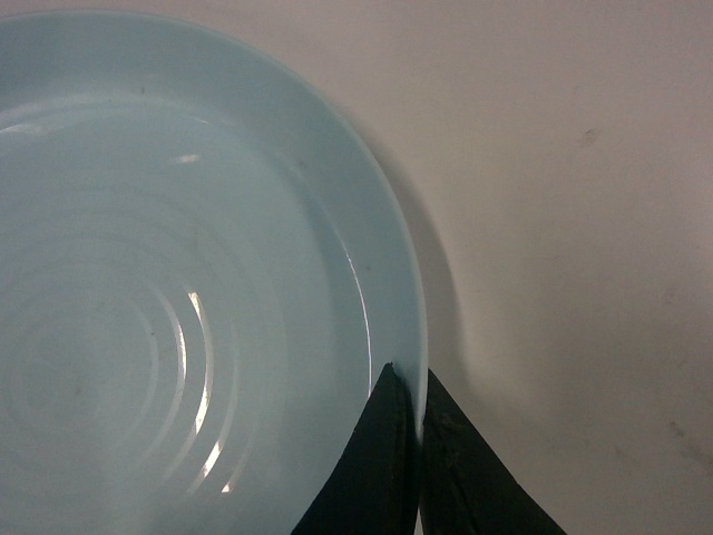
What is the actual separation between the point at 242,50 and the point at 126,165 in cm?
4.4

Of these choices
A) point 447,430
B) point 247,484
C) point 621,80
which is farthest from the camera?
point 621,80

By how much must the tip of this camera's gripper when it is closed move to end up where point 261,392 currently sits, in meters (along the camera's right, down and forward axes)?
(-0.033, 0.005, 0.006)

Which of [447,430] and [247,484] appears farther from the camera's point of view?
[247,484]

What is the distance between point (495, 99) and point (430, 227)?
0.044 meters

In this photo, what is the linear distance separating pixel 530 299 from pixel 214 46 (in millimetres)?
103

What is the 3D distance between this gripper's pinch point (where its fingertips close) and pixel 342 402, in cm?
1.5

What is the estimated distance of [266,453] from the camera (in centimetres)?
10.4

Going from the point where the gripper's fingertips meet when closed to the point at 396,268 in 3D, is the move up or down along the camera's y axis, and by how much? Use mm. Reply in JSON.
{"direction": "up", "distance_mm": 25}

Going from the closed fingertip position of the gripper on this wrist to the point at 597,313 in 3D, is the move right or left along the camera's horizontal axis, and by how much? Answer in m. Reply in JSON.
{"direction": "right", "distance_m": 0.052}

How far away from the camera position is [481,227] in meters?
0.119

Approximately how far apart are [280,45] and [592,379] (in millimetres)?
125

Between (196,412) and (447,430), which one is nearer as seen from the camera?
(447,430)

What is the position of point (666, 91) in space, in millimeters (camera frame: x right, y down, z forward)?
(88, -54, 128)

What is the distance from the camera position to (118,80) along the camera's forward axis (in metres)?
0.120

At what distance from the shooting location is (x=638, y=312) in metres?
0.116

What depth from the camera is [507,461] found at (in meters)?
0.110

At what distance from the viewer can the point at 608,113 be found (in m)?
0.127

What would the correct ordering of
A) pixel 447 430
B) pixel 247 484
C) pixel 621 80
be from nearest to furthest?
pixel 447 430, pixel 247 484, pixel 621 80

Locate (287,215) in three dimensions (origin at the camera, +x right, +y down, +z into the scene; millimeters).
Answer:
(-19, -16, 114)

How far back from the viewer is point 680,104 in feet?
0.417

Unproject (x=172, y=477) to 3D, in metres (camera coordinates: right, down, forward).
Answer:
(-0.044, 0.047, 0.104)

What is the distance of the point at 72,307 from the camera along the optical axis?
11.1cm

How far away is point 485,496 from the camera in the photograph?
65mm

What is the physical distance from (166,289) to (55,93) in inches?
2.50

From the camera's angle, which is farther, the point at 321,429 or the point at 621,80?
the point at 621,80
